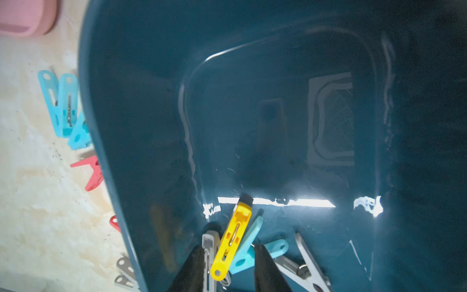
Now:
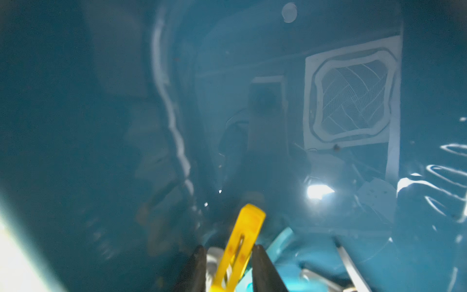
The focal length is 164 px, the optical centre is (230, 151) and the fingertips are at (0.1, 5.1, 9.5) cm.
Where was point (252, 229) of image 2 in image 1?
[244, 220]
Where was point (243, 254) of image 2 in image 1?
[238, 237]
